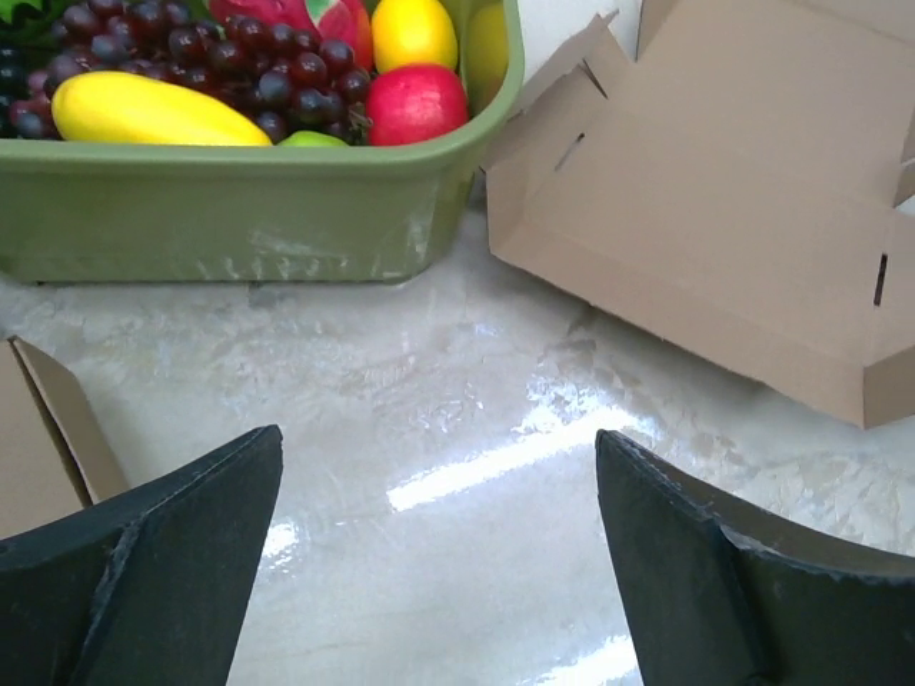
- If an object at the centre and the green tub at <90, 213> were listed from left to right, would the green tub at <90, 213> be listed before or after the centre object?
(1) before
(2) after
- 1
- If only the left half of the picture were blacked out, would the cardboard at <706, 186> be mostly blacked out too?
(1) yes
(2) no
- 2
